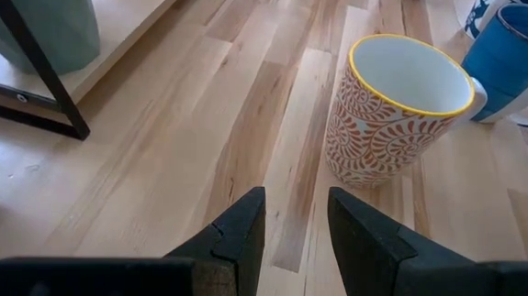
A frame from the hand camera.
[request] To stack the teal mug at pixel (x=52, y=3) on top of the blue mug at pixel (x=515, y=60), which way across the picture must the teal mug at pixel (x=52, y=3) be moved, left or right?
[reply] right
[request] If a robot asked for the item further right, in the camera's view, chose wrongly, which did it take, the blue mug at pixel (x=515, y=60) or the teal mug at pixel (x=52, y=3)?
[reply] the teal mug
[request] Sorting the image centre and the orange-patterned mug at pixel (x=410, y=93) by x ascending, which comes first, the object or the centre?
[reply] the centre
